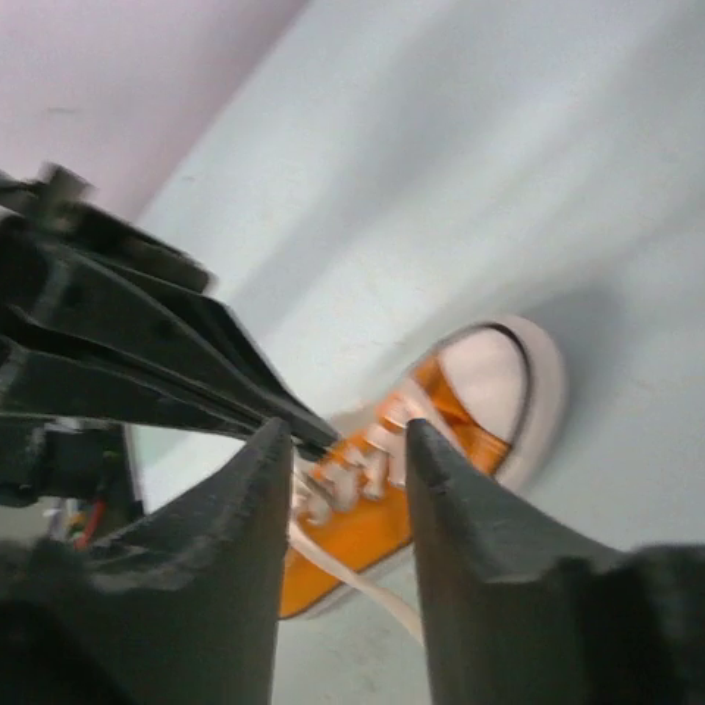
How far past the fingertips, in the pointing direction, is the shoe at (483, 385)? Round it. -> approximately 4in
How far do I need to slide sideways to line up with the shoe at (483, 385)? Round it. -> right by 3in
